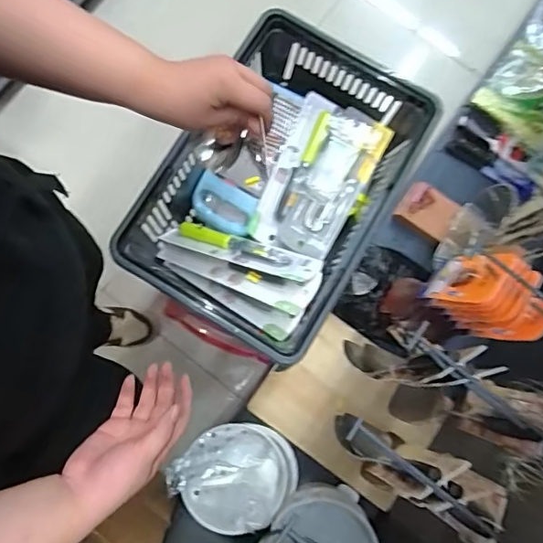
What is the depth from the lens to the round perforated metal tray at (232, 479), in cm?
110.2
